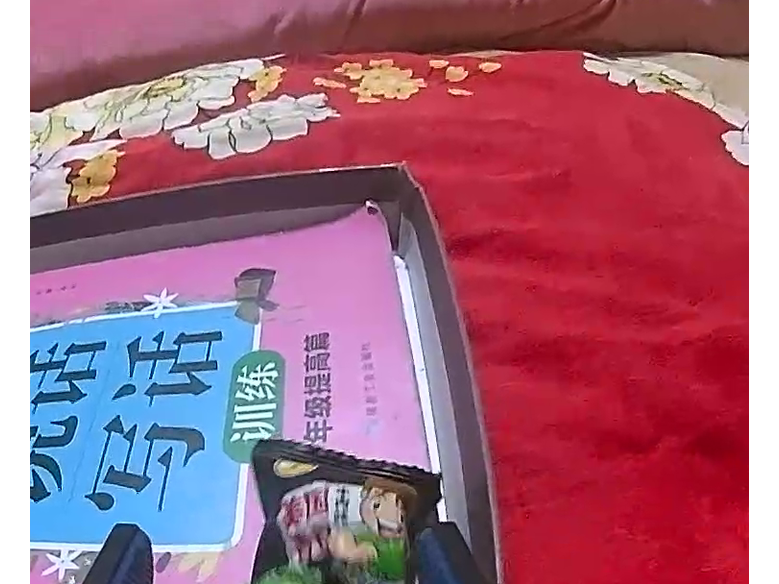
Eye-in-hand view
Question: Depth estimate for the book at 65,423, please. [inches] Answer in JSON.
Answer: {"answer_in": 7.3}

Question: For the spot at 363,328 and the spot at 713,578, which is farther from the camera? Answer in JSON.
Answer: {"answer": "spot at 363,328"}

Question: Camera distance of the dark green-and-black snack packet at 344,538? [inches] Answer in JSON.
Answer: {"answer_in": 4.6}

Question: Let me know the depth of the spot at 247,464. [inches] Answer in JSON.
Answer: {"answer_in": 6.8}

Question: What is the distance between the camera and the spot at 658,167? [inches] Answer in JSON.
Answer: {"answer_in": 12.0}

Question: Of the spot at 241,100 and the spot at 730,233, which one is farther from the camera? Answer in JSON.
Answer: {"answer": "spot at 241,100"}

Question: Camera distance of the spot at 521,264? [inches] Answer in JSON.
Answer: {"answer_in": 9.6}

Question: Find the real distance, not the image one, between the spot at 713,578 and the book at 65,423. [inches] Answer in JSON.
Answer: {"answer_in": 8.7}

